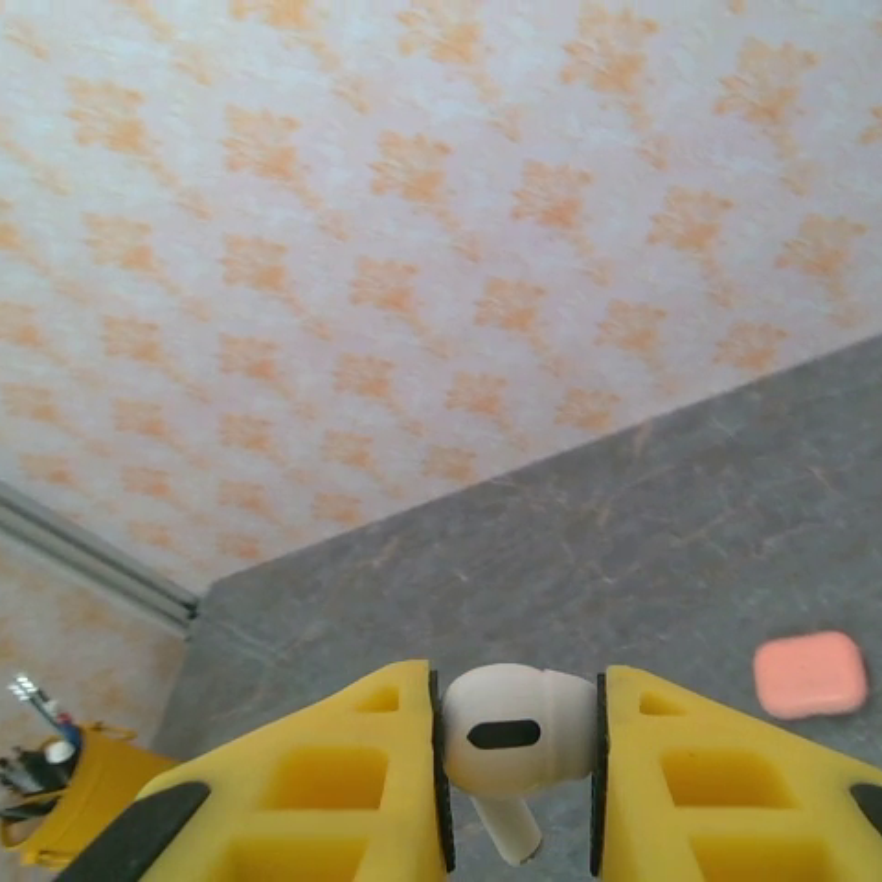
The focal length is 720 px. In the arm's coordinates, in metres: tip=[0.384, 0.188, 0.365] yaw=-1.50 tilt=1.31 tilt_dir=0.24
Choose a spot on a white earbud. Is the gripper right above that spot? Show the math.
White earbud: pixel (506, 726)
Where the gripper would land: (530, 705)
Gap right in the picture ≈ 0.002 m
Gap up in the picture ≈ -0.007 m
Picture right, in the arm's axes = (cos(yaw), sin(yaw)) = (cos(-1.50), sin(-1.50)) = (0.071, -0.997)
Picture up, in the arm's axes = (-sin(yaw), cos(yaw)) = (0.997, 0.071)
Move = gap right * picture right + gap up * picture up = 0.002 * (0.071, -0.997) + (-0.007) * (0.997, 0.071) = (-0.007, -0.002) m
Goal = tip + move = (0.384, 0.188) + (-0.007, -0.002) = (0.377, 0.186) m
Distance to move = sqrt((-0.007)^2 + (-0.002)^2) = 0.007 m
Lined up (within 0.02 m)? 0.007 < 0.02, so yes
